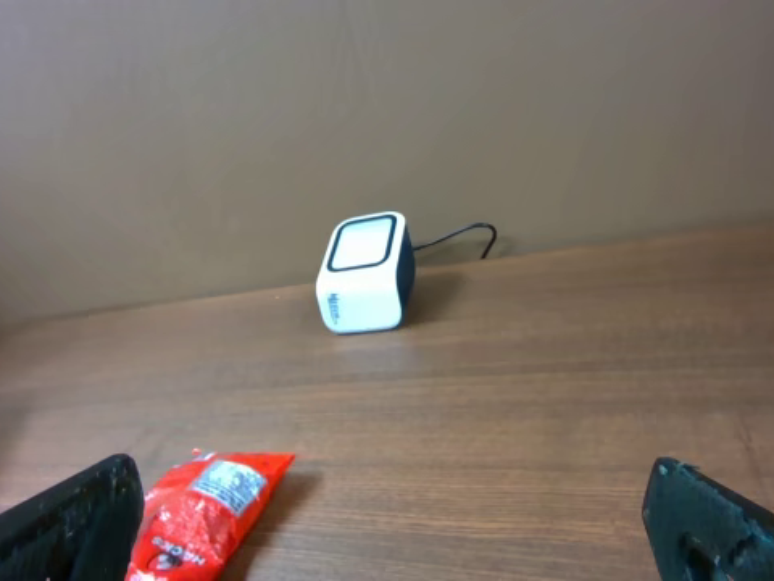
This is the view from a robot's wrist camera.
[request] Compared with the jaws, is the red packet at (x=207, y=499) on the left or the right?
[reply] Left.
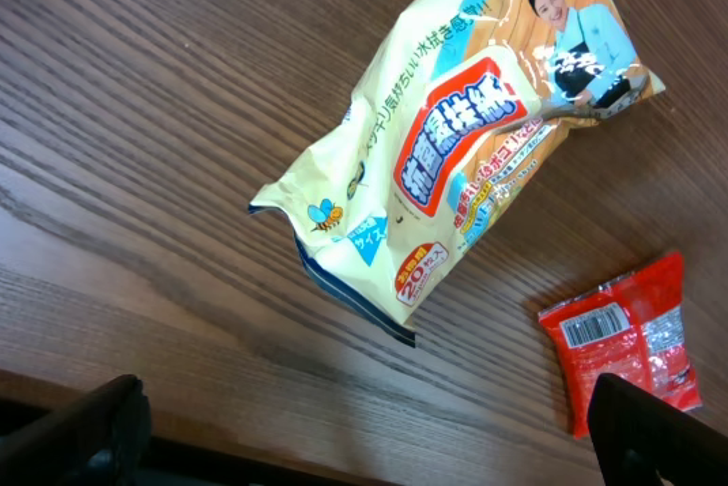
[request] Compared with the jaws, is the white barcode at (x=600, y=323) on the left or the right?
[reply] Right.
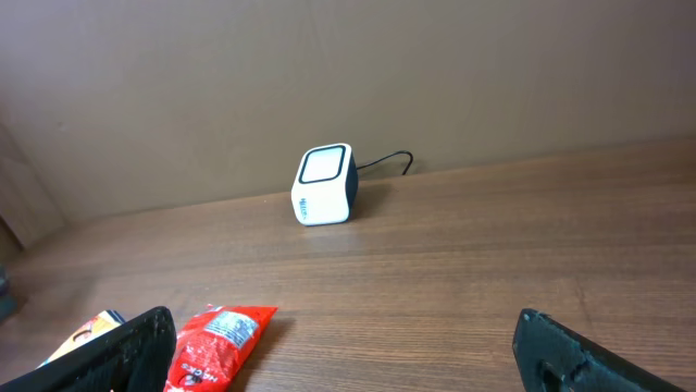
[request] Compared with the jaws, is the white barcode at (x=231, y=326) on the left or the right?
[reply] Left.
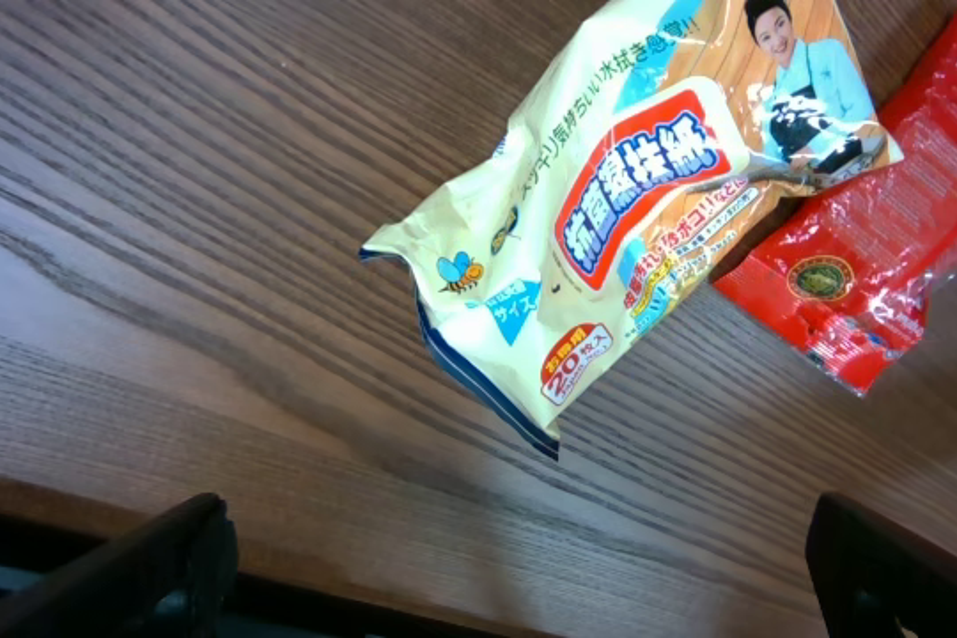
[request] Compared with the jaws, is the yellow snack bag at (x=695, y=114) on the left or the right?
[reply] Right.
